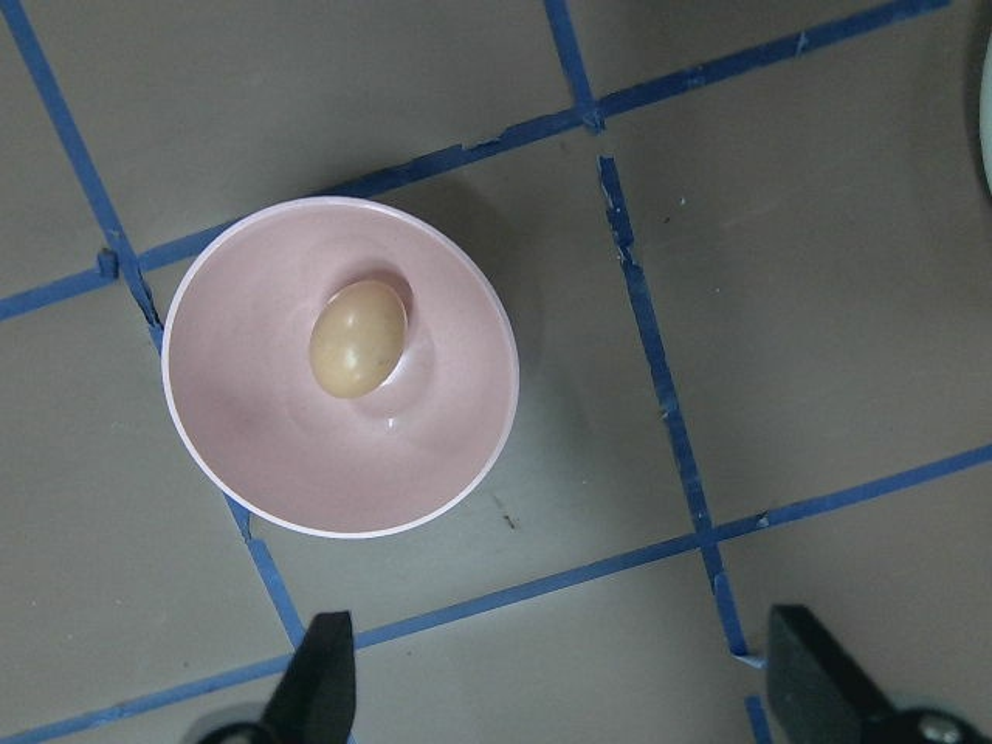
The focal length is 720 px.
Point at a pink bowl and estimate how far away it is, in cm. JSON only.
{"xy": [369, 465], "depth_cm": 35.5}
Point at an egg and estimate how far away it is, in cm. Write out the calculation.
Position in the image: (360, 329)
Edges: (330, 394), (385, 284)
Apparent size = sqrt((385 - 330)**2 + (394 - 284)**2) = 123 px
Real size ~ 5.7 cm
Distance = focal length * real size / apparent size = 720 * 5.7 / 123 = 33.4 cm
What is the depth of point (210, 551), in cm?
39.5
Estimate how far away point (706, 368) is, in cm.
37.3
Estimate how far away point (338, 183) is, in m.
0.35
